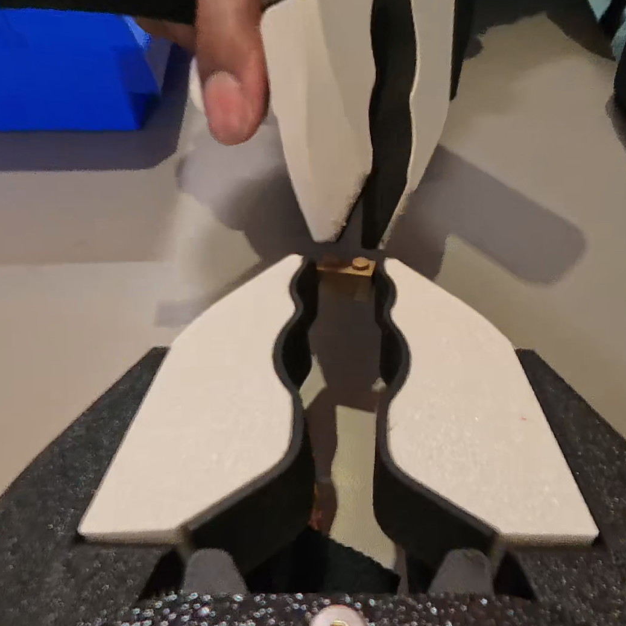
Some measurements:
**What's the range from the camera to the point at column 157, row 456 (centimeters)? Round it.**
7cm.

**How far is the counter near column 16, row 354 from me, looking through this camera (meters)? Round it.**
0.20m.

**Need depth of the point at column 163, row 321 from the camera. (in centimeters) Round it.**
21cm.

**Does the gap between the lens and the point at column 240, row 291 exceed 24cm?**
No.

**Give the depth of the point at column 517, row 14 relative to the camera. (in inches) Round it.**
13in.

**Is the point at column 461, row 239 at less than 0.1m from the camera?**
No.

